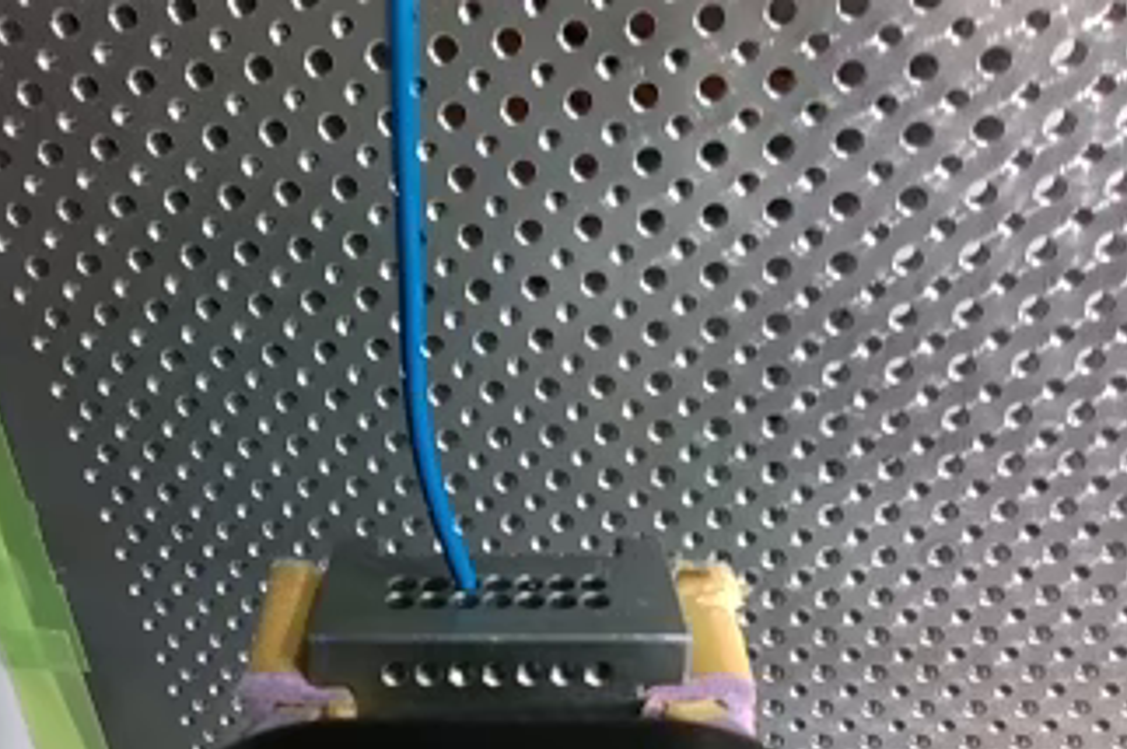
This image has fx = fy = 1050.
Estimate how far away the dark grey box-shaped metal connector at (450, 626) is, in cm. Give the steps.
Actual span ≈ 4.1 cm
Opposite edges: (309, 626), (684, 626)
Span in the image = 684 - 309 = 375 px
Depth = focal length · actual span / span in the image = 1050 · 4.1 / 375 = 11.5 cm
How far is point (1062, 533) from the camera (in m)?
0.389
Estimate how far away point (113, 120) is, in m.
0.353
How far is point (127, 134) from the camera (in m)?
0.354
